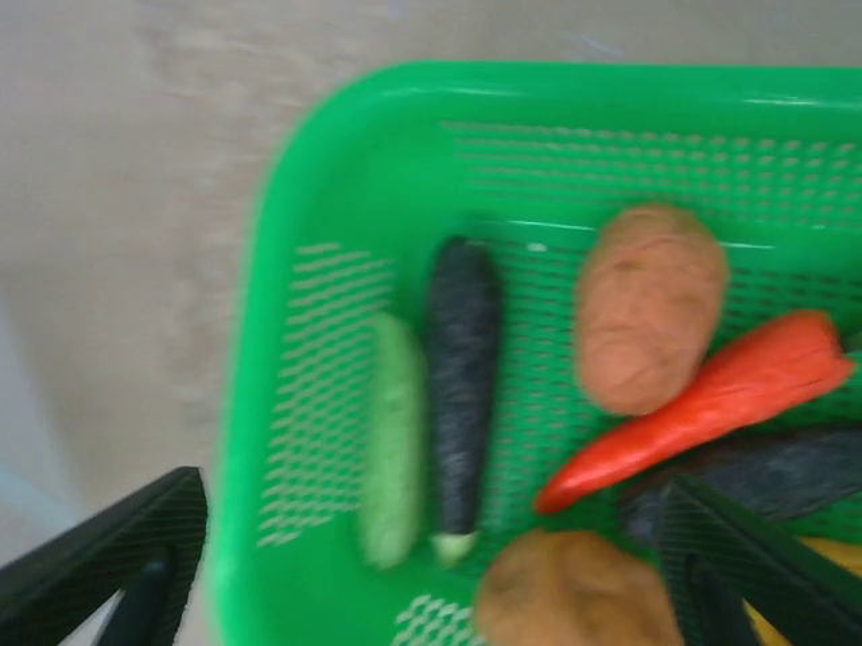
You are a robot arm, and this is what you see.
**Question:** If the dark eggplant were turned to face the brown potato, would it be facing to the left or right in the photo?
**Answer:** Right

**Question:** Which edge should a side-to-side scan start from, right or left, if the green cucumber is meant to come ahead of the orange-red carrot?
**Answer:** Left

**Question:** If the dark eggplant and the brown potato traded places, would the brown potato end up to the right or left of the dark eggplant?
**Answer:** Left

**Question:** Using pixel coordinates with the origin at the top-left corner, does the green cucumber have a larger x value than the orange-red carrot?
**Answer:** No

